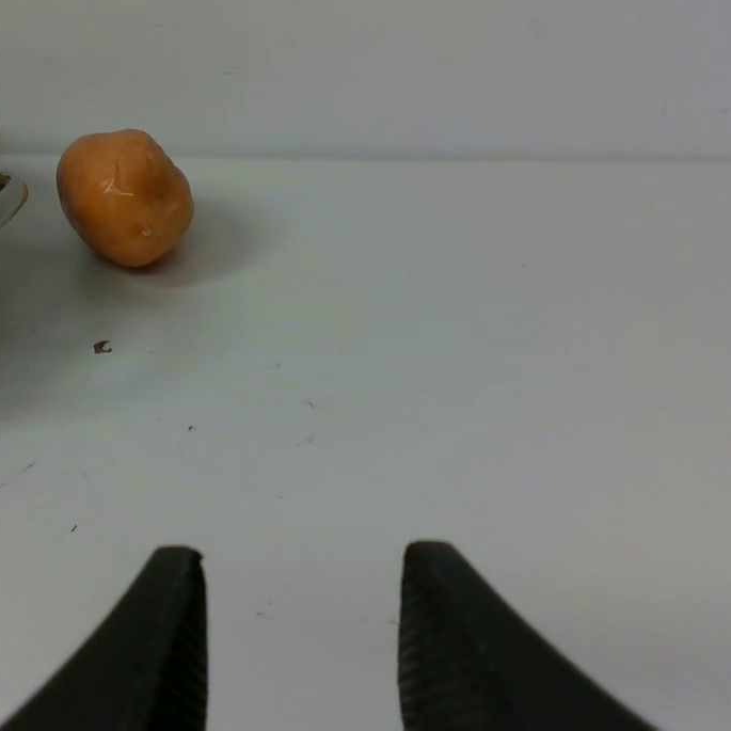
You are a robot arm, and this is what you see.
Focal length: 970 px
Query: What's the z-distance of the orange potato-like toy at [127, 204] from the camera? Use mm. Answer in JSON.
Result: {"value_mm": 445}
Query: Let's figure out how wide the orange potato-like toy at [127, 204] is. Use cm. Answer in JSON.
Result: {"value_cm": 7.0}
